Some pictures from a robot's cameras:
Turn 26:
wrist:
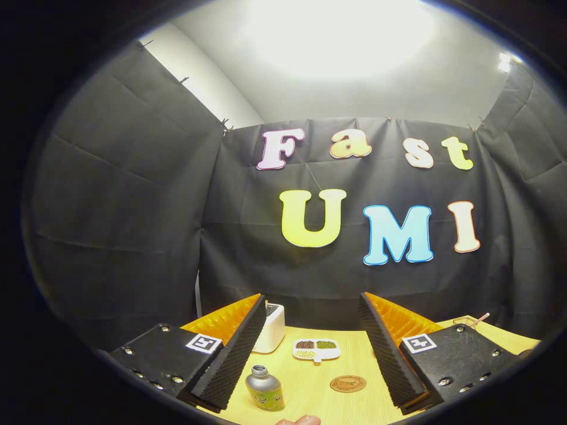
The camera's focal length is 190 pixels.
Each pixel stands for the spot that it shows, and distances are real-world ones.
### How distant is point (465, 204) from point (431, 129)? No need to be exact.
664 millimeters.

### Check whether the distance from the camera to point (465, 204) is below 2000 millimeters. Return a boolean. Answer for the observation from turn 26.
True

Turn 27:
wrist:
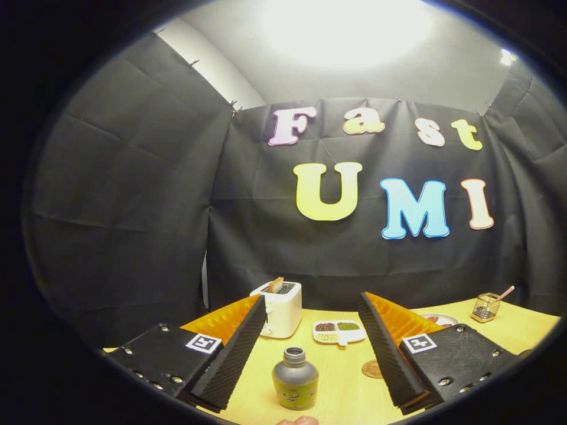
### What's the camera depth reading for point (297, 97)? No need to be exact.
2153 millimeters.

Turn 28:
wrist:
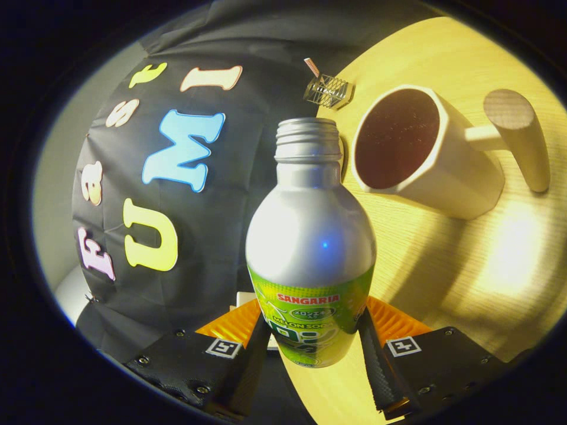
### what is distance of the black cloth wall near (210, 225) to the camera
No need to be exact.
670 millimeters.

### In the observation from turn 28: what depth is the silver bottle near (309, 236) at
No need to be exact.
72 millimeters.

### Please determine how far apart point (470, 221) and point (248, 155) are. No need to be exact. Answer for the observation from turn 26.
1295 millimeters.

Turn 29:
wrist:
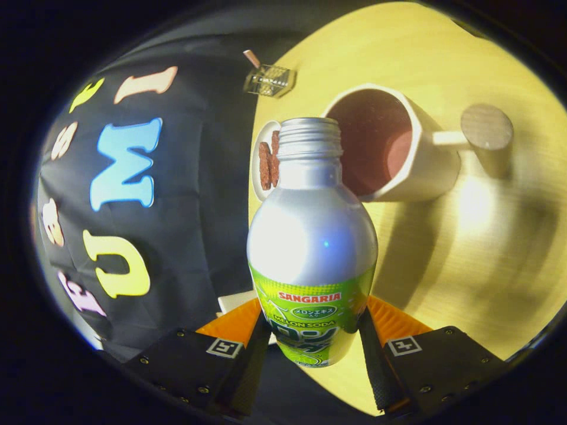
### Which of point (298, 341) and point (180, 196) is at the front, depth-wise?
Point (298, 341).

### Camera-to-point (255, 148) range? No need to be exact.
517 millimeters.

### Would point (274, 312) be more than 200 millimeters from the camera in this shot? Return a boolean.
False

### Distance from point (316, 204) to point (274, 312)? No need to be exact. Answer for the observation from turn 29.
68 millimeters.

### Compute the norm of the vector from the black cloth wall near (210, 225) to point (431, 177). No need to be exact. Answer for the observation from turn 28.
692 millimeters.

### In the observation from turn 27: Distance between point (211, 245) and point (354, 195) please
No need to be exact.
713 millimeters.

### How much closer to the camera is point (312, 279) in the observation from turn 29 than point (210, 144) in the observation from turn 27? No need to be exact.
939 millimeters.

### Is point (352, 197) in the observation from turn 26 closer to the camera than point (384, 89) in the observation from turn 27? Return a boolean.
True

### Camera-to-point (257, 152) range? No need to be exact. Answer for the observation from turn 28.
670 millimeters.

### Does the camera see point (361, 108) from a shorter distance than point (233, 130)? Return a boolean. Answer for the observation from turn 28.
True

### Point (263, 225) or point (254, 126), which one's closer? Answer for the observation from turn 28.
Point (263, 225).

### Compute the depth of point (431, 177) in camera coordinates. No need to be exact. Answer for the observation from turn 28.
71 millimeters.

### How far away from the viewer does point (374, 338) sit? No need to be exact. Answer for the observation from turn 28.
71 millimeters.

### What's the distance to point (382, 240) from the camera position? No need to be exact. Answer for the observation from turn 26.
733 millimeters.

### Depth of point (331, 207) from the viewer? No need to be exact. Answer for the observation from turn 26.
848 millimeters.

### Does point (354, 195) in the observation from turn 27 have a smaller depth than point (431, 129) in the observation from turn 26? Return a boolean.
True

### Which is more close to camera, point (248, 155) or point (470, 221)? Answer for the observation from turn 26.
Point (470, 221).

